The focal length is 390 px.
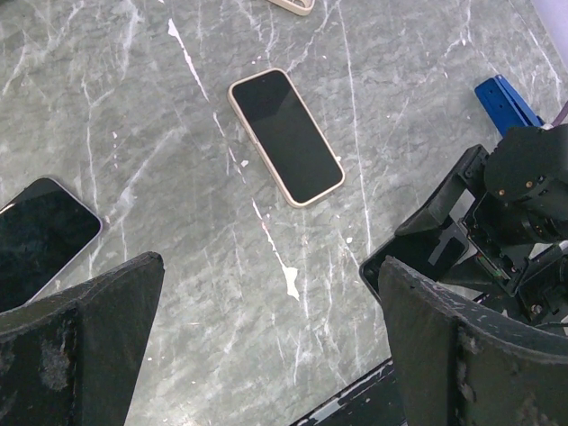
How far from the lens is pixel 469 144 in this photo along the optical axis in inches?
20.75

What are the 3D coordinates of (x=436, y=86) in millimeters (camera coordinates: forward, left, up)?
(530, -208, 173)

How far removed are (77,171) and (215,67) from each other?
0.179m

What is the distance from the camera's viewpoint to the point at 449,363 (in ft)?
0.278

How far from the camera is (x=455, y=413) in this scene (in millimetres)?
82

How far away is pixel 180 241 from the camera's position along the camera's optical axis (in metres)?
0.372

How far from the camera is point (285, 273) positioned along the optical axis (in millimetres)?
400

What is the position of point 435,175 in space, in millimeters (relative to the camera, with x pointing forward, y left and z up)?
(495, -193, 48)

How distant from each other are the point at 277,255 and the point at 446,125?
0.300m

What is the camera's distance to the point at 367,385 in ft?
1.323

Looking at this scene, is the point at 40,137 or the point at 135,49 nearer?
the point at 40,137

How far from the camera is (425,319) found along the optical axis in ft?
0.326

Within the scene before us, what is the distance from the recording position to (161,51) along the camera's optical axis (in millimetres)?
406

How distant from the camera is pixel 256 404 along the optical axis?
36.3 cm

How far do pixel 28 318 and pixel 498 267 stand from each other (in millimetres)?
392

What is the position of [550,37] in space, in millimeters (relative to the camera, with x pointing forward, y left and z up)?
(647, -448, 295)

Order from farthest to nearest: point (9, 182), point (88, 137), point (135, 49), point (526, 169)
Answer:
point (135, 49) → point (88, 137) → point (9, 182) → point (526, 169)

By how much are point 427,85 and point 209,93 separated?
0.299 meters

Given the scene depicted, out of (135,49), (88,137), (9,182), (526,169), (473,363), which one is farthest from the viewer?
(135,49)

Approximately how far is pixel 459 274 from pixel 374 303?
0.104m

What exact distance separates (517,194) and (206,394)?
30.7cm

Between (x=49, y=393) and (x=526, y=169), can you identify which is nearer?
(x=49, y=393)
